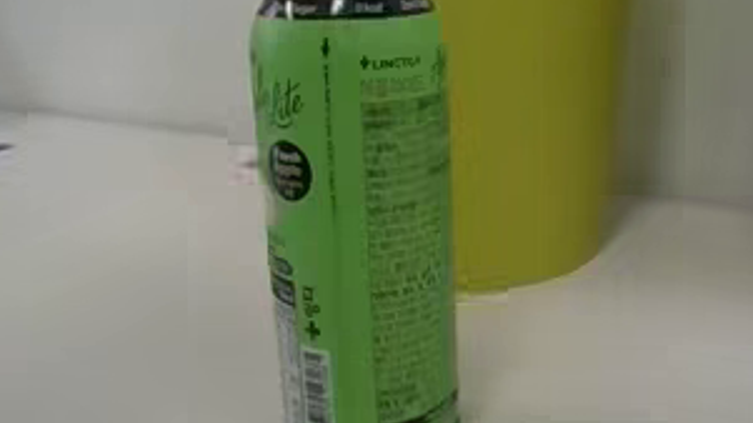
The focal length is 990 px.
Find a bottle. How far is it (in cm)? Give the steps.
Location: (353, 138)
Edge pixels: (265, 181), (449, 167)
Size in pixels = sqrt((449 - 265)^2 + (181 - 167)^2) = 185 px
Real size ≈ 5.9 cm
Depth = focal length * real size / size in pixels = 990 * 5.9 / 185 = 31.6 cm
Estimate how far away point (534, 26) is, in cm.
44.9
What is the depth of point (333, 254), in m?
0.306
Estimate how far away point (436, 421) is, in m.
0.339
